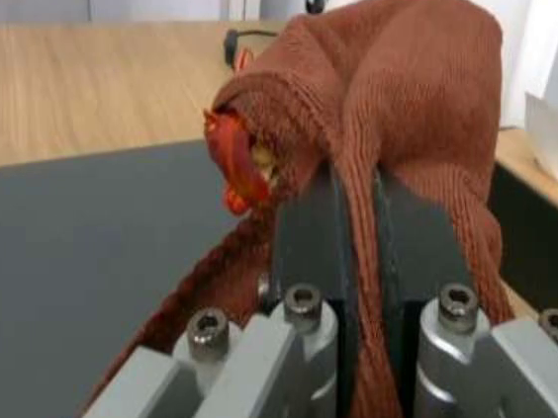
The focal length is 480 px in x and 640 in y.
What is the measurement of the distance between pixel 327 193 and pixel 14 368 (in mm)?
316

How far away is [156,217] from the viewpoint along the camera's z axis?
47.5cm

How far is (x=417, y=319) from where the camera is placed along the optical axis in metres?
0.09

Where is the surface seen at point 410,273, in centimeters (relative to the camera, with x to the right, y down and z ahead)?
(2.7, 1.0, 9.7)

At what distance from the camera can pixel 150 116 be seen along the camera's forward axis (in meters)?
0.61

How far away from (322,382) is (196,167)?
47.0 centimetres

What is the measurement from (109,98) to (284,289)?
595 millimetres

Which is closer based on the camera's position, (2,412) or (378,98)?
(378,98)

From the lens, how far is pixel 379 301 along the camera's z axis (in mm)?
106

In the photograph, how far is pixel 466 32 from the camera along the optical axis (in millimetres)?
169

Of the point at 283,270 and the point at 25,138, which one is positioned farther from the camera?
the point at 25,138

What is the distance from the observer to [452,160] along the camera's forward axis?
0.15 m

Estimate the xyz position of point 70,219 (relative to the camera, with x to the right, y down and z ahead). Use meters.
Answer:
(-0.192, 0.007, 0.462)

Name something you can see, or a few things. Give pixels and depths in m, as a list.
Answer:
- towel (389,72): 0.149 m

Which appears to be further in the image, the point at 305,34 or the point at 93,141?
the point at 93,141

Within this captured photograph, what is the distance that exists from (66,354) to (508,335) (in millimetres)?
350

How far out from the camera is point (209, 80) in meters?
0.71

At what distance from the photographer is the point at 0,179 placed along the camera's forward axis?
489 millimetres
